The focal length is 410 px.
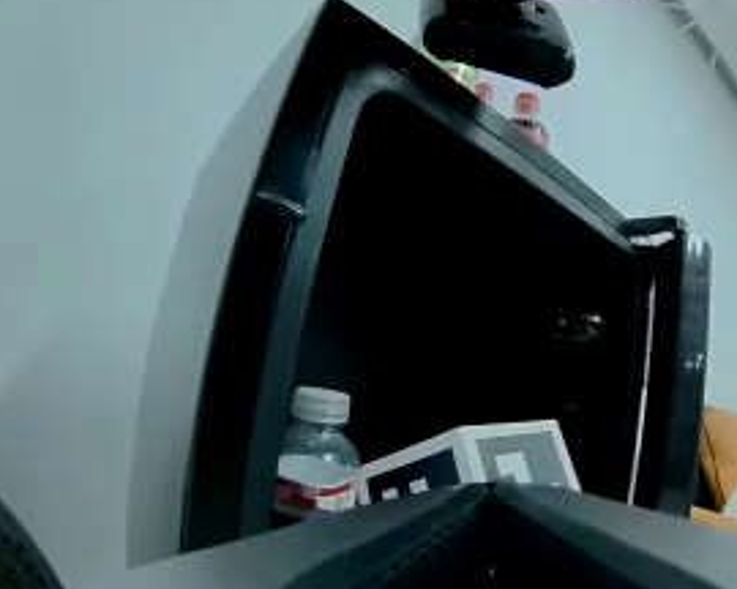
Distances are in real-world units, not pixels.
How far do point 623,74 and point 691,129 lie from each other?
583mm

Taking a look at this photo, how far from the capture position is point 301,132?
0.17 metres

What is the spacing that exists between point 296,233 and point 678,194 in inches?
68.59

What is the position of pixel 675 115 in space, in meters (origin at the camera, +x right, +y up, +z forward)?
(1.280, 0.792, 1.342)

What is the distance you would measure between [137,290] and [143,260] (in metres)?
0.05

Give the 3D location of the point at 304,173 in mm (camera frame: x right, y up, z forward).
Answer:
(-27, 49, 168)

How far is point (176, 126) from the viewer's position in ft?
2.18

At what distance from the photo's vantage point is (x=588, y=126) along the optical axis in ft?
3.55

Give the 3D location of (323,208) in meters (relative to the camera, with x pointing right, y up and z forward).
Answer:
(-0.019, 0.036, 0.173)

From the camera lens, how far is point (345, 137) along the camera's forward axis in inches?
6.97

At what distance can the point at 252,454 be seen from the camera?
0.15 metres

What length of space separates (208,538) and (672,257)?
1.317 ft

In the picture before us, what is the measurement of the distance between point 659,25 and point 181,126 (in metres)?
1.97

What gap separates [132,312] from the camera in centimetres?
63.9

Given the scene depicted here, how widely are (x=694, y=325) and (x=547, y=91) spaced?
96.7 cm

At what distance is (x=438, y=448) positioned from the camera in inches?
6.56

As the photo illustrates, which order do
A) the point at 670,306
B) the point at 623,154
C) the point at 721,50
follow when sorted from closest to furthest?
the point at 670,306 < the point at 623,154 < the point at 721,50

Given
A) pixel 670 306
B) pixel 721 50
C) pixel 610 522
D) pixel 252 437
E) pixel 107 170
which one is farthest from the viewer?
pixel 721 50

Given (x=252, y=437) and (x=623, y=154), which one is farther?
(x=623, y=154)

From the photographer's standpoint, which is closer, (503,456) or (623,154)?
(503,456)

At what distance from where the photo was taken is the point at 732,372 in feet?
4.96

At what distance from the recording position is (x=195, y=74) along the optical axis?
67.3 cm

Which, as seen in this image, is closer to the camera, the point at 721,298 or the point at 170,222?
the point at 170,222
